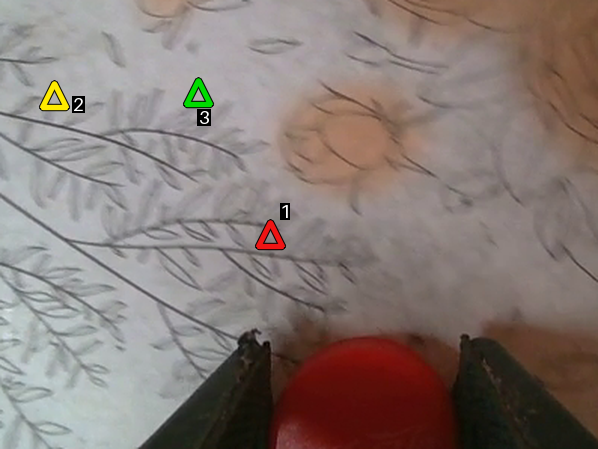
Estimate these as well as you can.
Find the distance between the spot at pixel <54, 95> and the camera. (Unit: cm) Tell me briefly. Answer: From the viewpoint of this photo, the spot at pixel <54, 95> is 11.2 cm away.
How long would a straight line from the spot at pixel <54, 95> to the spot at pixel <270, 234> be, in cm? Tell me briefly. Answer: Between the spot at pixel <54, 95> and the spot at pixel <270, 234>, the distance is 4.9 cm.
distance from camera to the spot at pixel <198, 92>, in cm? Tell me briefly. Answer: The camera sees the spot at pixel <198, 92> at a depth of 10.8 cm.
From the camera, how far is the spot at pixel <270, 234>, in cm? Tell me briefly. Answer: The camera is separated from the spot at pixel <270, 234> by 10.4 cm.
